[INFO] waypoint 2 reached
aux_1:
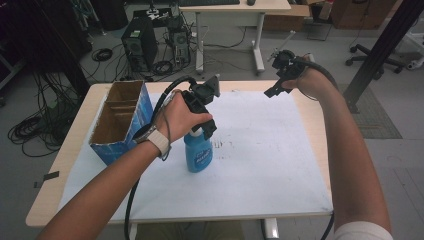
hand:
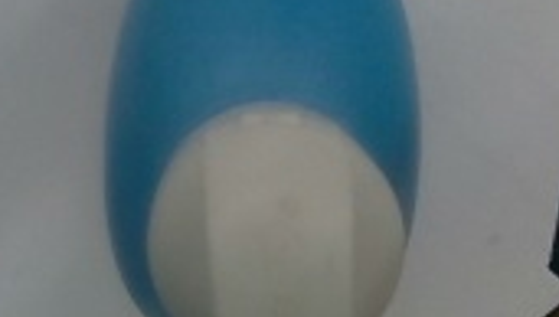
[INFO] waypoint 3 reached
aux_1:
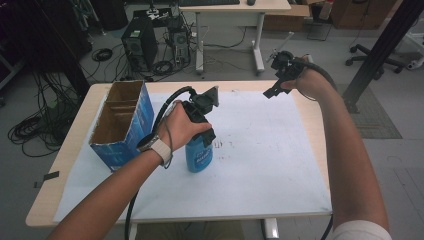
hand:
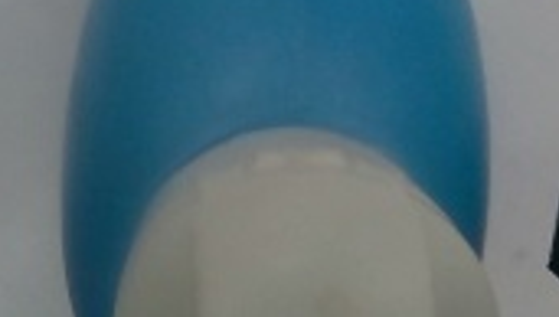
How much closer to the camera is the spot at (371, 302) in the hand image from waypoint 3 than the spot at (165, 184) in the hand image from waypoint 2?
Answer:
46 millimetres
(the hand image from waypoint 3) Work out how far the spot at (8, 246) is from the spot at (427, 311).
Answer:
229 millimetres
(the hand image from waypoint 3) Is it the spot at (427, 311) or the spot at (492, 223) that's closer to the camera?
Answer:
the spot at (427, 311)
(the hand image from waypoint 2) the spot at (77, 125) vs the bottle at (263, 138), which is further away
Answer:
the spot at (77, 125)
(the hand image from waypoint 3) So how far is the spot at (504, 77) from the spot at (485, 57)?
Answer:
10 millimetres
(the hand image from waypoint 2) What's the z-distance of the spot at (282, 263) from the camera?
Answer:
84 millimetres
